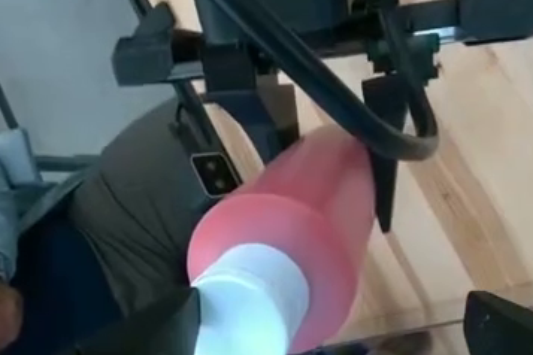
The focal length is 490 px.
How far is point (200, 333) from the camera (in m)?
0.11
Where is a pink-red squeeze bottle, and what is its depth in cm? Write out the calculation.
Pixel: (278, 240)
Opposite edges: (233, 193), (338, 327)
Size in pixels = sqrt((338 - 233)^2 + (327 - 193)^2) = 170 px
Physical size ≈ 4.5 cm
Distance from the camera = focal length * physical size / size in pixels = 490 * 4.5 / 170 = 13.0 cm
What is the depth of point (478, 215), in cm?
34.5
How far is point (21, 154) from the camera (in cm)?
80.4
